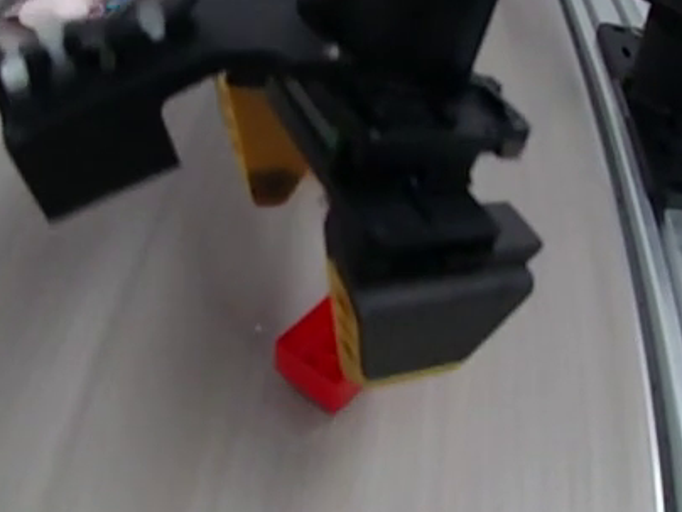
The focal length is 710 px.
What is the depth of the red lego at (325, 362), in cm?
27.5
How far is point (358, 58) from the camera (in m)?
0.19
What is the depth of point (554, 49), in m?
0.46
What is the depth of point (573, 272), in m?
0.32
